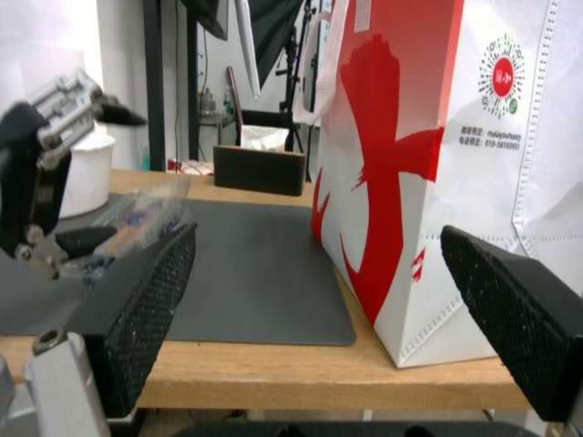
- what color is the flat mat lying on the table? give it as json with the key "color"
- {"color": "dark gray"}
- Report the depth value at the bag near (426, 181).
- 212 mm
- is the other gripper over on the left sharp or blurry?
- it's blurry, especially compared with the printed bag on the right.
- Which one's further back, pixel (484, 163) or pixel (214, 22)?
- Pixel (214, 22)
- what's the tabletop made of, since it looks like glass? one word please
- wood
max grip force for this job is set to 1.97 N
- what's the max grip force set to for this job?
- the max grip force is set to 1.97 N.
